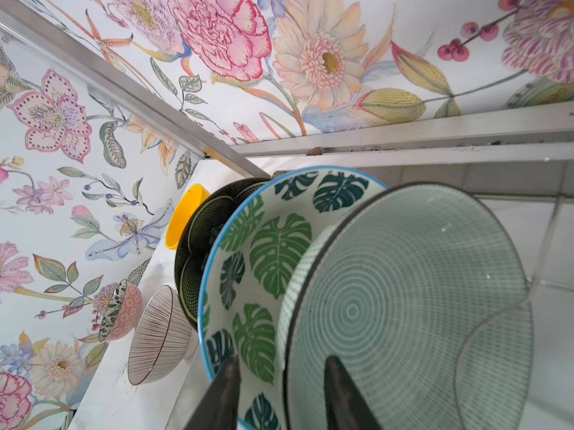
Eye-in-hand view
Q1. How much more must the gripper move forward for its fingers to be level with the pale green gridded bowl at pixel (x=450, y=286) (m)?
A1. I'd say 0.032m.

Q2. Along the approach vector, what's the offset from the TCP to the leaf-print bowl at pixel (x=262, y=241) (m)?
A2. Around 0.069m forward.

Q3. Is the pale green gridded bowl at pixel (x=450, y=286) on the gripper's line, within 0.04m?
A3. No.

Q4. With depth held fixed, what translation aligns the gripper with the leaf-print bowl at pixel (x=262, y=241) (m)?
A4. Jog 0.007m to the left and 0.010m up.

